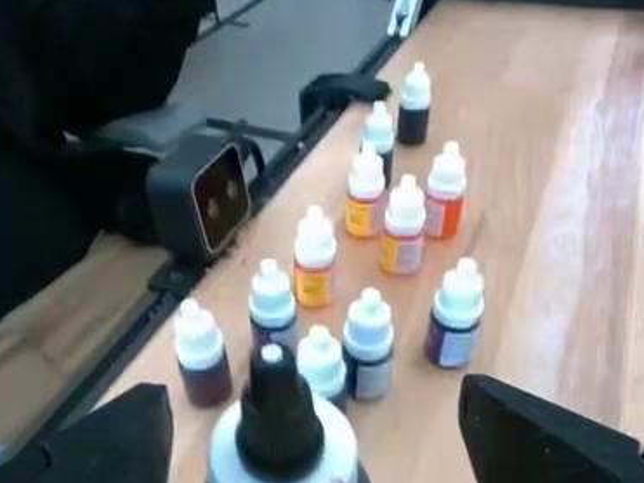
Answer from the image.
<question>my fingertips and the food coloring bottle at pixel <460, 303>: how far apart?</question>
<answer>Approx. 12 centimetres.</answer>
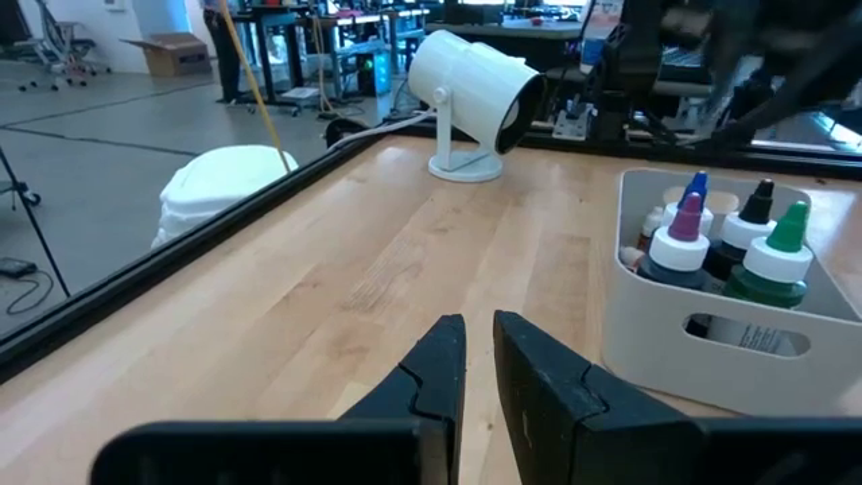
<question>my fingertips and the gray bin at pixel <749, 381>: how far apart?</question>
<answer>Approx. 23 centimetres.</answer>
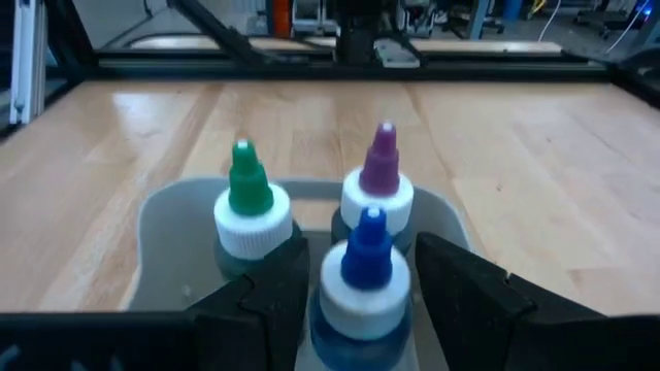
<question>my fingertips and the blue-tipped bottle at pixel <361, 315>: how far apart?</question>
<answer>Approx. 3 centimetres.</answer>
